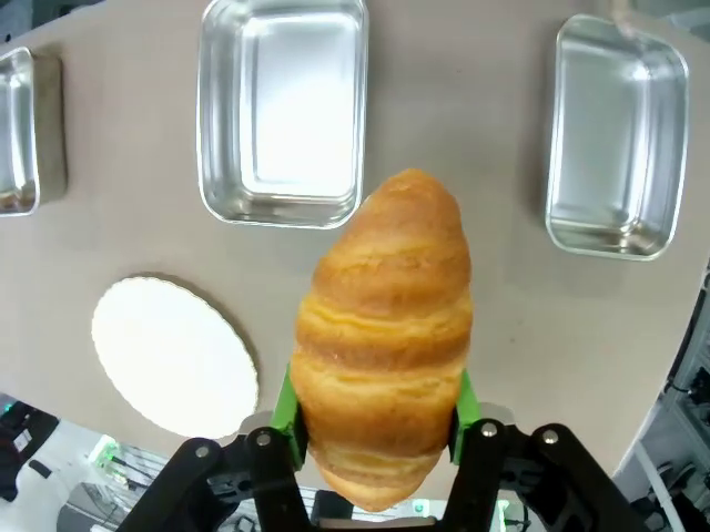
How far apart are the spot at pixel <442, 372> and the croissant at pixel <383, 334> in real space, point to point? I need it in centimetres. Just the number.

2

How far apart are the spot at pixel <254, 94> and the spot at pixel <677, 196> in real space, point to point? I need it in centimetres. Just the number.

37

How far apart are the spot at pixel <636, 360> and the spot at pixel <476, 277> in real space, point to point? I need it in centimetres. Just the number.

22

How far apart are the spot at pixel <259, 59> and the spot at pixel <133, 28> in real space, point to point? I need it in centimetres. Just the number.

15

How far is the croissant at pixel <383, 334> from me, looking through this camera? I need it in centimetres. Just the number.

10

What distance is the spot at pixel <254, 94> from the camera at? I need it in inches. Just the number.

12

